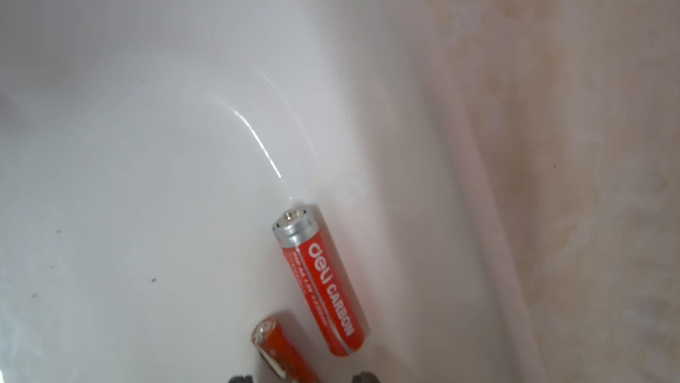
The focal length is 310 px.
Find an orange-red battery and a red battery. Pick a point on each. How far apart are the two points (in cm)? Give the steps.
Orange-red battery: pixel (285, 358), depth: about 10.5 cm
Red battery: pixel (321, 286), depth: about 9.9 cm
Gap in the image plane: about 2.7 cm
Depth gap = 10.5 - 9.9 = 0.6 cm
Distance = sqrt(gap in the image plane^2 + depth gap^2) = sqrt(2.7^2 + 0.6^2) = 2.8 cm
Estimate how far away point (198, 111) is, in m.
0.09
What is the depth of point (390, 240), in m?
0.12
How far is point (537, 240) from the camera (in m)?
0.14
